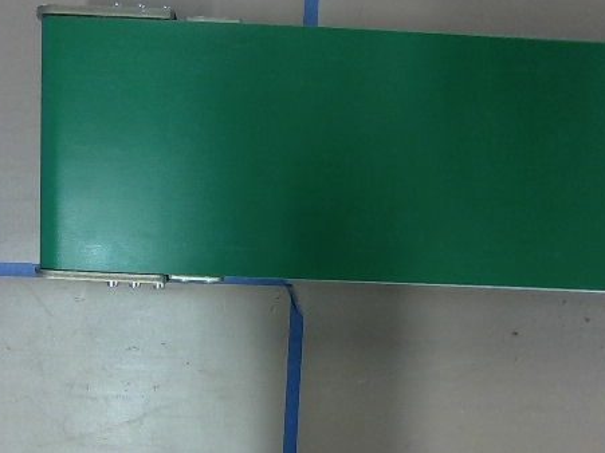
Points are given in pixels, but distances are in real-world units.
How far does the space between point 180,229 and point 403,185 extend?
0.14 m

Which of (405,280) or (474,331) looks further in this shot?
(474,331)

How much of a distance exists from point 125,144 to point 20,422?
22.9cm

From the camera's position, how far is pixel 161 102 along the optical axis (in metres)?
0.37

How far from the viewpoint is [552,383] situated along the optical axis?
1.538 ft

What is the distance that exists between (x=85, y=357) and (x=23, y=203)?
11.9 centimetres

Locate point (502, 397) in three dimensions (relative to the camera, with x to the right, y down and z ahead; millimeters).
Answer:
(148, 127, 466)

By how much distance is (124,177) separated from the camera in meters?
0.37

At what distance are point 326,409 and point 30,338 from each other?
22.3 cm

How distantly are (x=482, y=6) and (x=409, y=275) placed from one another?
20.4 cm

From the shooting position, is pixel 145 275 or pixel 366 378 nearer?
pixel 145 275

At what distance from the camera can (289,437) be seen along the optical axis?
17.90 inches

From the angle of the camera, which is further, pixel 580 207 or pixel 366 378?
pixel 366 378

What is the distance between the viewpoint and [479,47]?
381 millimetres

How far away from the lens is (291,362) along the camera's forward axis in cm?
45.2

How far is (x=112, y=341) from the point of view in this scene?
1.447 ft

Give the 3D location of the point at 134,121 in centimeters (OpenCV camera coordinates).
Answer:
(-10.0, -6.3, 36.7)

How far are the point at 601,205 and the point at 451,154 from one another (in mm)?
97

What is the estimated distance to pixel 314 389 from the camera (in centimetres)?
45.5

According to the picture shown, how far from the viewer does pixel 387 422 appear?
460 mm

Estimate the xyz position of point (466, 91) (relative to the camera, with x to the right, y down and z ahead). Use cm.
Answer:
(9.7, -8.0, 38.2)
